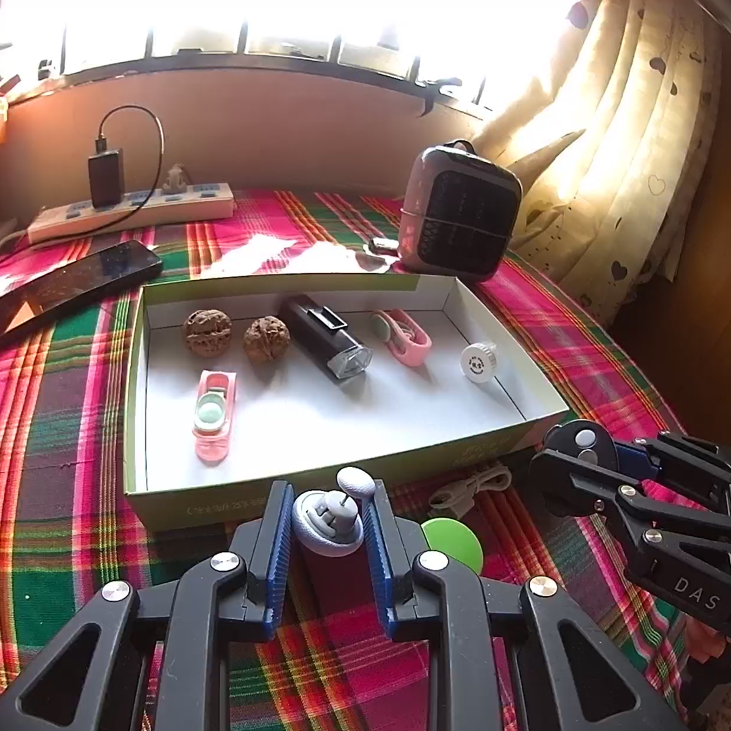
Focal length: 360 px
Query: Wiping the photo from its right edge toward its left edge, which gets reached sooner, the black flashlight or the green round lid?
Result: The green round lid
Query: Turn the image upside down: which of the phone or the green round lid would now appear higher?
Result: The green round lid
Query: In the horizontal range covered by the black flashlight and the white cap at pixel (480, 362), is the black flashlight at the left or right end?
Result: Left
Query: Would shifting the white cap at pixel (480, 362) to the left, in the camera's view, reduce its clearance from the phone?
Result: Yes
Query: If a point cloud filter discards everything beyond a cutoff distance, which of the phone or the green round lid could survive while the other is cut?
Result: The green round lid
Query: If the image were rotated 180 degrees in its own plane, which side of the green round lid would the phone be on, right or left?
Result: Right
